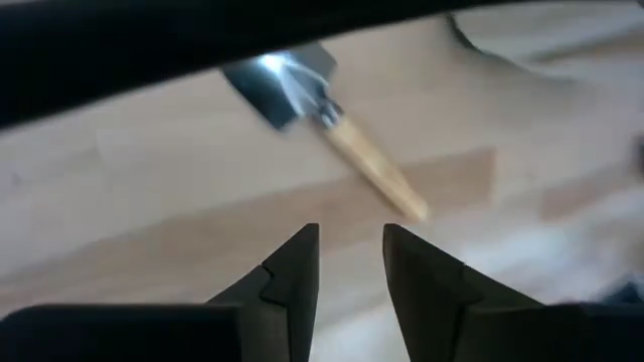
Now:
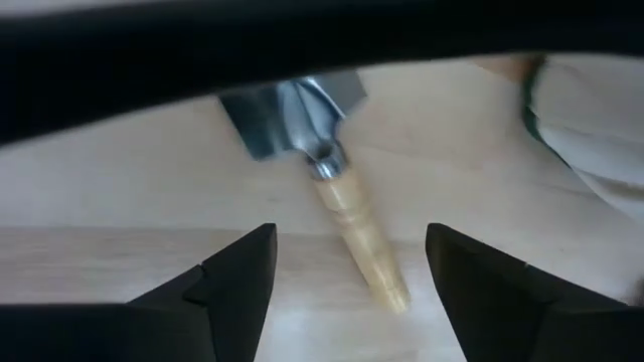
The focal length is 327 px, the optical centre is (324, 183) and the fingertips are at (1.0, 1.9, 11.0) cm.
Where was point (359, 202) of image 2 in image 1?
[357, 136]
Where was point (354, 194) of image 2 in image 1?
[354, 131]
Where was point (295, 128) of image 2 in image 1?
[296, 99]
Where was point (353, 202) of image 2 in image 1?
[353, 137]
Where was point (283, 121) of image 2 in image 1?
[285, 97]
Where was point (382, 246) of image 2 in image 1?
[392, 169]
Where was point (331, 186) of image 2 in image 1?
[336, 132]
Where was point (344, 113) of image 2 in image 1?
[326, 80]
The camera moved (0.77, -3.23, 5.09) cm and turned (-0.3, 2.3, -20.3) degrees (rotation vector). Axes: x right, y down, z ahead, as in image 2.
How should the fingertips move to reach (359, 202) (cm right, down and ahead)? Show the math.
Match in image 1: (357, 136)
Lens distortion: small
With the camera's turn undone = (357, 136) rotated by (0.3, -2.3, 20.3) degrees = (359, 147)
Shift in y = 147 - 202 = -55 px
Pixels from centre = 147 - 183 = -36 px
Depth = (focal length * move down - pixels from centre * move ahead) / shift = (327 * (-3.23) - (-36) * 5.09) / (-55) = (-1056.21 - (-183.24)) / (-55) = -872.97 / (-55) = 15.9 cm
Right of the camera = (x - centre x) * depth / focal length = (359 - 324) * 15.9 / 327 = 1.7 cm
Down from the camera = (y - centre y) * depth / focal length = (202 - 183) * 15.9 / 327 = 0.9 cm
Offset = (right, down, depth) - fingertips = (1.7, 0.9, 15.9) - (1.0, 1.9, 11.0) = (0.7, -1.0, 4.9) cm
Is that point where the fingertips would close? no
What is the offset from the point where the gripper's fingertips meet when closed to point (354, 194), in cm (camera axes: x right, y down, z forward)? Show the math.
Match in image 1: (354, 131)
Lens distortion: small
With the camera's turn undone = (354, 131) rotated by (0.3, -2.3, 20.3) degrees = (357, 141)
Shift in y = 141 - 194 = -53 px
Pixels from centre = 141 - 183 = -42 px
Depth = (focal length * move down - pixels from centre * move ahead) / shift = (327 * (-3.23) - (-42) * 5.09) / (-53) = (-1056.21 - (-213.78)) / (-53) = -842.43 / (-53) = 15.9 cm
Right of the camera = (x - centre x) * depth / focal length = (354 - 324) * 15.9 / 327 = 1.5 cm
Down from the camera = (y - centre y) * depth / focal length = (194 - 183) * 15.9 / 327 = 0.5 cm
Offset = (right, down, depth) - fingertips = (1.5, 0.5, 15.9) - (1.0, 1.9, 11.0) = (0.5, -1.4, 4.9) cm
Is that point where the fingertips would close? no
